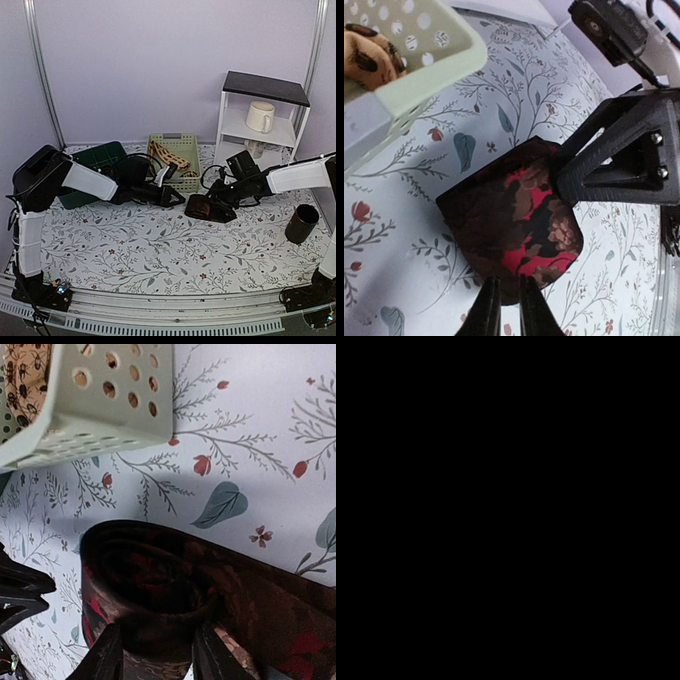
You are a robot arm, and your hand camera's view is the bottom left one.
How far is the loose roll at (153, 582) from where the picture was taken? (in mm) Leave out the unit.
114
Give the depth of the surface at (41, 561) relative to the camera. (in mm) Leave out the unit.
247
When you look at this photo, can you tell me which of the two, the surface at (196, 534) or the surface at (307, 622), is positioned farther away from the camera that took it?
surface at (196, 534)
